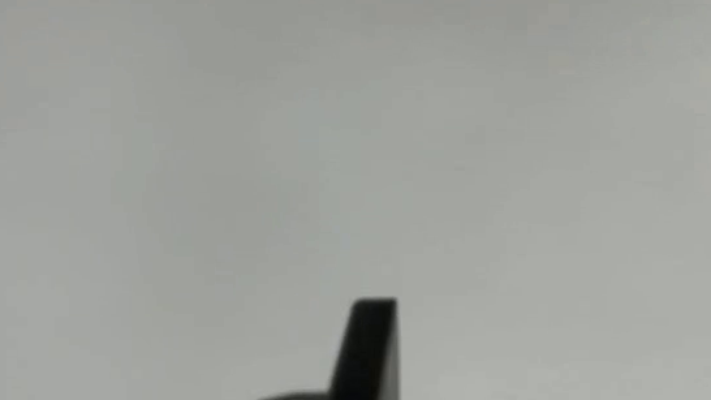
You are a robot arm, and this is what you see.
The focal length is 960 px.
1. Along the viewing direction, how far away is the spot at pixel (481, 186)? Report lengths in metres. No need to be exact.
0.40 m
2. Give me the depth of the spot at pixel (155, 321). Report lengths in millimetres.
416 mm
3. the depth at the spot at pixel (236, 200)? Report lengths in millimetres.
408 mm
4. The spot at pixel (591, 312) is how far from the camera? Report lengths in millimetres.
400 mm
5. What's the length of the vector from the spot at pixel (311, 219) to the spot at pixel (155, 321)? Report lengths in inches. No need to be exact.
3 in
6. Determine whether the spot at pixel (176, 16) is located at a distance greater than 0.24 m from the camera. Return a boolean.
true
